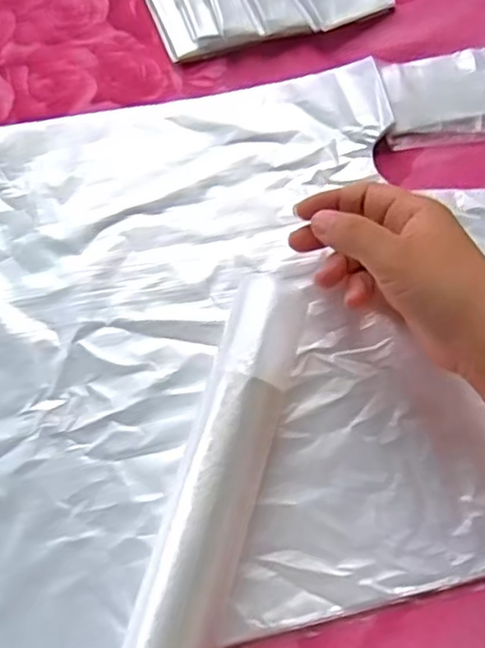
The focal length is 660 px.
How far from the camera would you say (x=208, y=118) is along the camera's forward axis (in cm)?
40.8

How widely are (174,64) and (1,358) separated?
0.707 ft

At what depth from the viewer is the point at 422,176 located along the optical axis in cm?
40.2

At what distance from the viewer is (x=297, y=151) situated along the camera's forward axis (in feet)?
1.32

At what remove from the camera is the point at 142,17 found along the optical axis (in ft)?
1.43

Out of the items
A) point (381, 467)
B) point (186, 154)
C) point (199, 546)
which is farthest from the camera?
point (186, 154)

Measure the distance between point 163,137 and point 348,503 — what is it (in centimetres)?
23.9

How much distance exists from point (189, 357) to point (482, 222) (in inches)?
7.48

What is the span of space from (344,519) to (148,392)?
0.400 feet

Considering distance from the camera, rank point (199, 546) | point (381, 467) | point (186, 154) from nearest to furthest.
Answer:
point (199, 546), point (381, 467), point (186, 154)

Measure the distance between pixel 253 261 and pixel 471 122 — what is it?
16.8cm

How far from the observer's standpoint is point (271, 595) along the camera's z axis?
0.33 m

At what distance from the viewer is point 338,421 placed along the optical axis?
355 millimetres

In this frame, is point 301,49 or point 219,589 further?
point 301,49

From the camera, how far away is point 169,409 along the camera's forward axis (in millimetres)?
355

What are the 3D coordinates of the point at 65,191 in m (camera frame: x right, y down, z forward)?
(-0.104, -0.078, 0.388)

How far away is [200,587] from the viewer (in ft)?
0.98

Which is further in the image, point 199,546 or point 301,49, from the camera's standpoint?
point 301,49

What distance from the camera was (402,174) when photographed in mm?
401

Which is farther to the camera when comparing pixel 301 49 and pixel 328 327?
pixel 301 49

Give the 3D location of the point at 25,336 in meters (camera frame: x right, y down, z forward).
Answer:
(-0.118, 0.007, 0.362)

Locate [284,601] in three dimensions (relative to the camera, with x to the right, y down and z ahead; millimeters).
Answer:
(20, 136, 326)

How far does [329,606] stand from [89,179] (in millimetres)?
268
